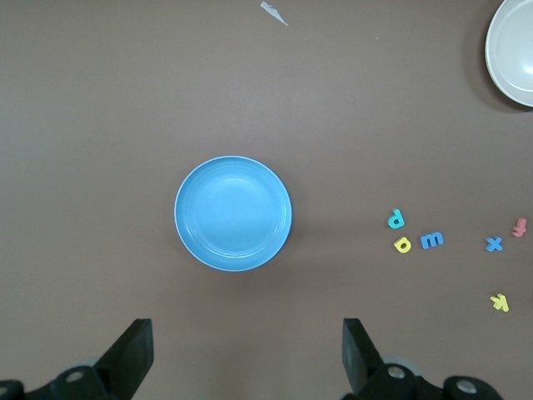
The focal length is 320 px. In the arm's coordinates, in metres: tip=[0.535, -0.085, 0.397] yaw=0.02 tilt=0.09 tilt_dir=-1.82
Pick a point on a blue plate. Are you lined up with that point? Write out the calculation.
Blue plate: at (231, 208)
Going straight down, the gripper lands at: (268, 199)
Offset right in the picture ≈ -0.064 m
Offset up in the picture ≈ -0.015 m
Picture right, in the arm's axes = (cos(yaw), sin(yaw)) = (cos(0.02), sin(0.02)) = (1.000, 0.020)
Picture up, in the arm's axes = (-sin(yaw), cos(yaw)) = (-0.020, 1.000)
Move = offset right · picture right + offset up · picture up = -0.064 · (1.000, 0.020) + (-0.015) · (-0.020, 1.000) = (-0.064, -0.016) m
Goal = tip + move = (0.535, -0.085) + (-0.064, -0.016) = (0.471, -0.101) m
Distance to move = √((-0.064)² + (-0.016)²) = 0.066 m
Lined up (within 0.02 m)? 0.066 ≥ 0.02, so no
